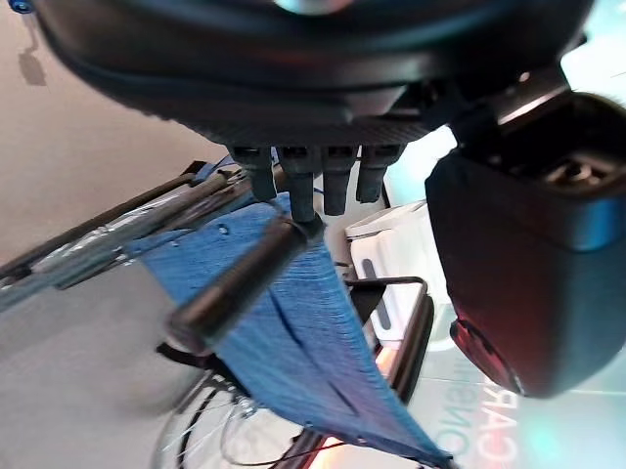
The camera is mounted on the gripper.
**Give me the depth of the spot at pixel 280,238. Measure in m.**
I'd say 0.185 meters.

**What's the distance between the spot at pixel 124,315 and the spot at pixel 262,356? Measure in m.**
About 0.537 meters, straight-line.

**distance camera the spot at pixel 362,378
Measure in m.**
The spot at pixel 362,378 sits about 0.353 meters away.

